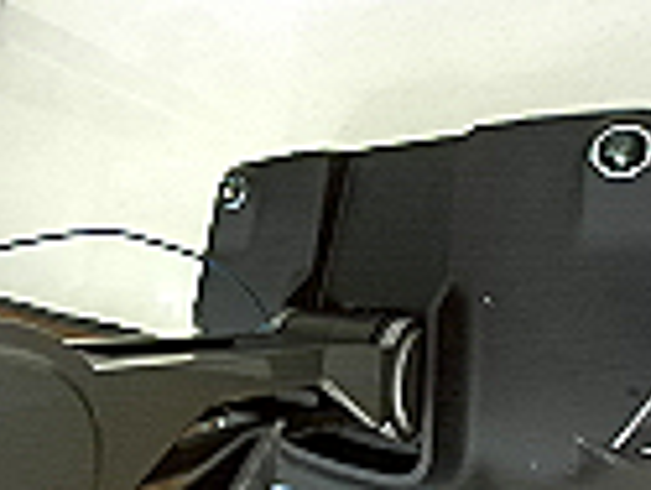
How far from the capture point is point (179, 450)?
28.5cm

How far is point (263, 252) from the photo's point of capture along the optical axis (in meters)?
0.708

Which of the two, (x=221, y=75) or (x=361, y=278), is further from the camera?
(x=221, y=75)

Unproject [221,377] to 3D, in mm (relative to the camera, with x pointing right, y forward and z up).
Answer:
(-61, 280, -78)

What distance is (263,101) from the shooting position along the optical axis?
1150 millimetres

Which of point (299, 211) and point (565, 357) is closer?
point (565, 357)

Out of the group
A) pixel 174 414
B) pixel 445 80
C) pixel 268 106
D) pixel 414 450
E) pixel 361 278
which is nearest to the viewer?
pixel 174 414

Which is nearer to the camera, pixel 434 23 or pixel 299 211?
pixel 299 211

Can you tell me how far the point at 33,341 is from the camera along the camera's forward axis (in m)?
0.207

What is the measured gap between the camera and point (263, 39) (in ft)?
3.867

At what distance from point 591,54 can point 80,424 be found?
0.845 m

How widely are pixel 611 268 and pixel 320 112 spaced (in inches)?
29.09

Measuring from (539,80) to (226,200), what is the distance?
563 mm

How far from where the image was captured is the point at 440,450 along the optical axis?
1.544ft

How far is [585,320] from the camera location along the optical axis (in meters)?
0.442

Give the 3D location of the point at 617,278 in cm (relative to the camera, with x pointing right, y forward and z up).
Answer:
(28.0, 43.6, -3.3)

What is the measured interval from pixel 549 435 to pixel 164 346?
1.171 ft

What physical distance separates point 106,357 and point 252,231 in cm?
48.3

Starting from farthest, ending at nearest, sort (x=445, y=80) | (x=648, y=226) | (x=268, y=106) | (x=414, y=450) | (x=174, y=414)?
(x=268, y=106) > (x=445, y=80) > (x=414, y=450) > (x=648, y=226) > (x=174, y=414)

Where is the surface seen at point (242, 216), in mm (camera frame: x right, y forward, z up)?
(-131, 752, 46)

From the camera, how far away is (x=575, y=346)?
17.37 inches

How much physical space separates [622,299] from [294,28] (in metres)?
0.961

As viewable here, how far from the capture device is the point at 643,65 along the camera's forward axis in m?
0.691
